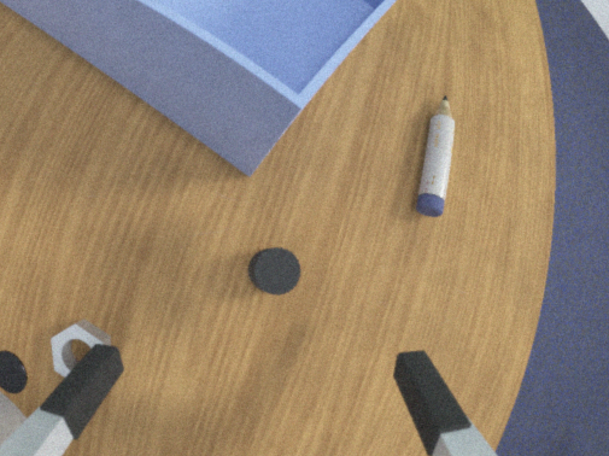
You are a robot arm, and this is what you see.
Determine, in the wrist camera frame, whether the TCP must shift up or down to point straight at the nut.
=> Head down to aim at the nut.
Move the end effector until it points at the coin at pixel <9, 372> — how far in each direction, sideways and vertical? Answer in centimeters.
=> 13.0 centimeters to the left and 3.7 centimeters down to line up with the coin at pixel <9, 372>.
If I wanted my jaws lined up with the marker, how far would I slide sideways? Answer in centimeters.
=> Should be 9.6 centimeters to the right.
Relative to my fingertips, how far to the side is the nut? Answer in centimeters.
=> 9.1 centimeters to the left to line up with the nut.
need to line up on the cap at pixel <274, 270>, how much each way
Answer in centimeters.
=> Translate 0.4 centimeters to the right and 0.7 centimeters up.
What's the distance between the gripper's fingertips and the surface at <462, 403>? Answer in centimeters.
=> The surface at <462, 403> is 18.8 centimeters away.
